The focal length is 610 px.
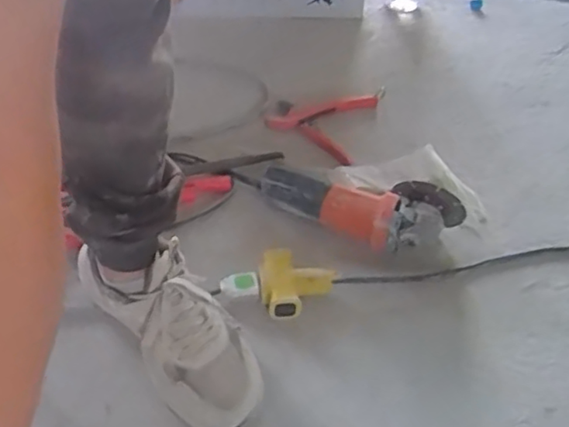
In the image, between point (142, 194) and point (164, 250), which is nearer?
point (142, 194)

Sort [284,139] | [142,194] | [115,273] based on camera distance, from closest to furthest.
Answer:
[142,194] → [115,273] → [284,139]

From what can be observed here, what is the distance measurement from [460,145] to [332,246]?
13.00 inches

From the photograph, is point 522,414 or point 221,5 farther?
point 221,5

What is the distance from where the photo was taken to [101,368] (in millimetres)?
719

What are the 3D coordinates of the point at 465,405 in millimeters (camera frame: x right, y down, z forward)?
(194, 206, 738)

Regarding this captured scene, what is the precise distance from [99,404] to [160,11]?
456 millimetres

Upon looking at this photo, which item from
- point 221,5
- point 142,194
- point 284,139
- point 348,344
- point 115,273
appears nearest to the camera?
point 142,194

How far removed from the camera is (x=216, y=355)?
0.691 meters

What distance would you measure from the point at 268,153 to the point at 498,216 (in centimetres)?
35.6

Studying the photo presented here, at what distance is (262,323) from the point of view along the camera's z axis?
778 mm

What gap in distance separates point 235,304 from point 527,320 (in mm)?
364

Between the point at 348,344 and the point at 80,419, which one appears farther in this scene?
the point at 348,344

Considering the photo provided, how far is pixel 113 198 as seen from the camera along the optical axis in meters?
0.576

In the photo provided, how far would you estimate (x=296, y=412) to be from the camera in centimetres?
71.7

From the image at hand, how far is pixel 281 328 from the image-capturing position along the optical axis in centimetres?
77.6

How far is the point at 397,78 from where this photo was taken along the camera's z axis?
1.213 meters

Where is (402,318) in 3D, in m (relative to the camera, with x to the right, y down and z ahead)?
(0.143, 0.125, 0.809)

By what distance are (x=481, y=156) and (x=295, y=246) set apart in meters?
0.363

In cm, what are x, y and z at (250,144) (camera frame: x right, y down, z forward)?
(-6.0, -11.8, 102.7)

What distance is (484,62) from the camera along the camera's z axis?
4.261 ft

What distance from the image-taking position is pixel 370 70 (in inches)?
48.87

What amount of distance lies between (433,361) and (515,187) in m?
0.368
